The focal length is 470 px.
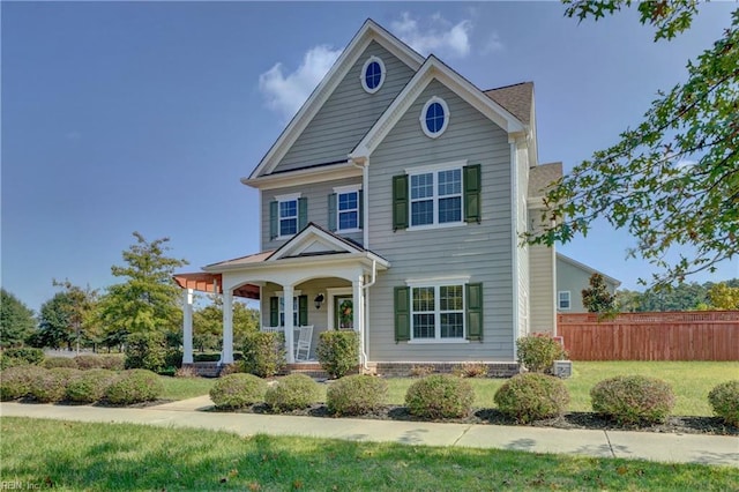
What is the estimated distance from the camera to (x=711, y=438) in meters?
5.73

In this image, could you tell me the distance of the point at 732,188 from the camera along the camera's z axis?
127 inches

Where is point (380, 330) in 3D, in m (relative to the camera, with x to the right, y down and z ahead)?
(0.33, 2.53, 13.98)

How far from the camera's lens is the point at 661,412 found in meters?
6.24

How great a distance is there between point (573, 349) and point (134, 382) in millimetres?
15186

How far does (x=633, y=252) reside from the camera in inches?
148

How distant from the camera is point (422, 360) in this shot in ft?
43.8

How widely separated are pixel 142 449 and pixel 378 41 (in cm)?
1381

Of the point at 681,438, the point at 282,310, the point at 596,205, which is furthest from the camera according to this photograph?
the point at 282,310

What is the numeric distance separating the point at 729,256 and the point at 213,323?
25.3 metres

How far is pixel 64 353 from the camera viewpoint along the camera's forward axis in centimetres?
3825

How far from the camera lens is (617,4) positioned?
372 centimetres

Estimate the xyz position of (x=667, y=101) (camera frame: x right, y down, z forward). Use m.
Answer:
(2.32, -1.13, 3.65)

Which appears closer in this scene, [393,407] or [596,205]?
[596,205]

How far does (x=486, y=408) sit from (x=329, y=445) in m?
3.08

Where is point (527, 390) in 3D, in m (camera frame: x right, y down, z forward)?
(2.24, 2.06, 6.67)

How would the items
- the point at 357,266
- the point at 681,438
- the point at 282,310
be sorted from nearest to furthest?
the point at 681,438 < the point at 357,266 < the point at 282,310

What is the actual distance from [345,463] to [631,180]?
12.4ft

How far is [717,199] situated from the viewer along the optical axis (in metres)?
3.21

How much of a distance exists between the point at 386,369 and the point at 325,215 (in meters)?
5.40

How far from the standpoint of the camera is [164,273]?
22.6 metres

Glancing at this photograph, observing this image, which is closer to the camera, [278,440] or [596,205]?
[596,205]
